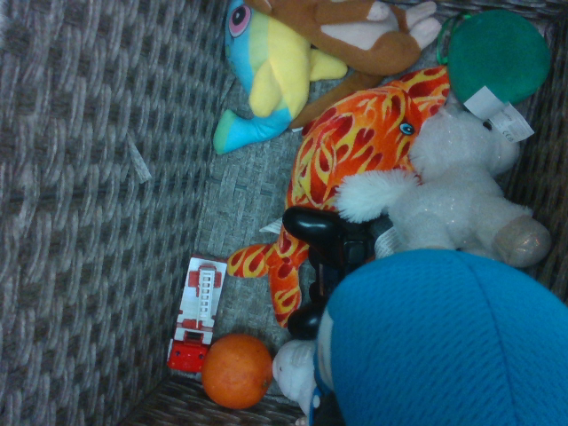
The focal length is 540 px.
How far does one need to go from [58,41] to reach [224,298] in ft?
1.233

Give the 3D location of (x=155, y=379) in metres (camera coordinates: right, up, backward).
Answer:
(-0.143, -0.190, -0.599)

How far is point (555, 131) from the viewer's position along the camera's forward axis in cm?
48.0

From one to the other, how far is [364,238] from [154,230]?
201mm

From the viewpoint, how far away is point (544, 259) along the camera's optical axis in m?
0.441

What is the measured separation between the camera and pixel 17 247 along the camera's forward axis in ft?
1.086

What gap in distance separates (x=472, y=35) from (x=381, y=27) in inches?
3.45

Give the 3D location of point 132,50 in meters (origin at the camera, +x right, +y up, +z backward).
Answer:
(-0.115, 0.119, -0.410)

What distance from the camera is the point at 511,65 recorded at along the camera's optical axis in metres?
0.502

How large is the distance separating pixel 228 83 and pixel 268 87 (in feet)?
0.312

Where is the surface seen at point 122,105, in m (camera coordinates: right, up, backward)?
(-0.123, 0.078, -0.411)

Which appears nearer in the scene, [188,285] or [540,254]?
[540,254]

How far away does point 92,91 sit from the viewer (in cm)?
37.2

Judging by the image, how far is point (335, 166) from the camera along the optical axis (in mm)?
512

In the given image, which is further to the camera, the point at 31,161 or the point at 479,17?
the point at 479,17

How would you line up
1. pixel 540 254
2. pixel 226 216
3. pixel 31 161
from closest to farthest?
pixel 31 161 → pixel 540 254 → pixel 226 216

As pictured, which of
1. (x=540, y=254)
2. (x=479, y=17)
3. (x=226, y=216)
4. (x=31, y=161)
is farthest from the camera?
(x=226, y=216)

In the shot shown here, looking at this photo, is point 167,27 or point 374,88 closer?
point 167,27

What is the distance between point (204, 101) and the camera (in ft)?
1.872

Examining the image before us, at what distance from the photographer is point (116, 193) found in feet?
1.412

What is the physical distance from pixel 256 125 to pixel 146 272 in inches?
7.56

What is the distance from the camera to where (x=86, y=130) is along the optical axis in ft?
1.225

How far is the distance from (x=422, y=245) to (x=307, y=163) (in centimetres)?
13.8
